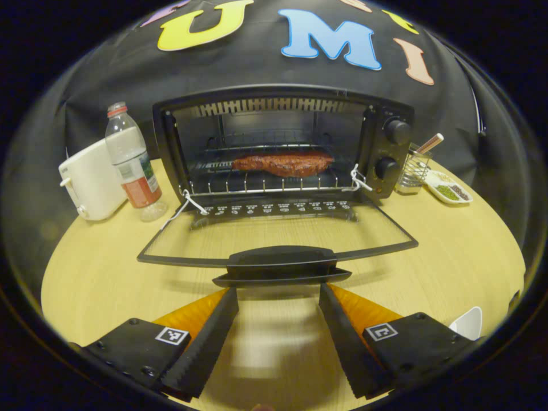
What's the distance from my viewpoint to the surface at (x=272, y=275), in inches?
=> 5.2 inches
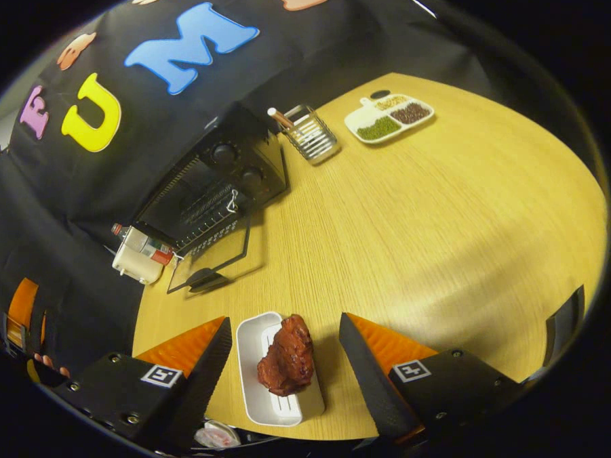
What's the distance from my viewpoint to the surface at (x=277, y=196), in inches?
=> 16.2 inches
